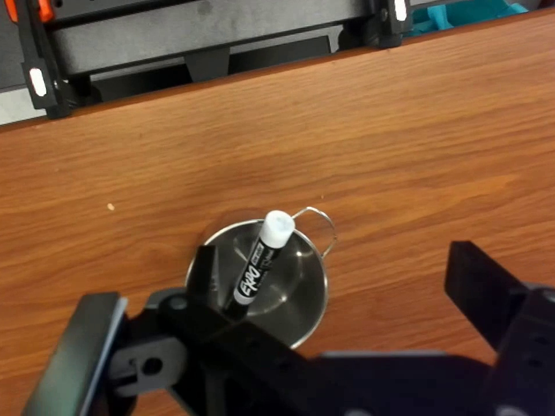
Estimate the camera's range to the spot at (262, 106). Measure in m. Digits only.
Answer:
0.318
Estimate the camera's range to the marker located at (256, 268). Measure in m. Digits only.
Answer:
0.273
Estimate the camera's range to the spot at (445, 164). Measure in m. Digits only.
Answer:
0.346
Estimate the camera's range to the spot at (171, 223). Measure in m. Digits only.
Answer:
0.322
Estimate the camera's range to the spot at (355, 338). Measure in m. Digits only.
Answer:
0.359
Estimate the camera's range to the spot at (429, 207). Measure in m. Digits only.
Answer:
0.350
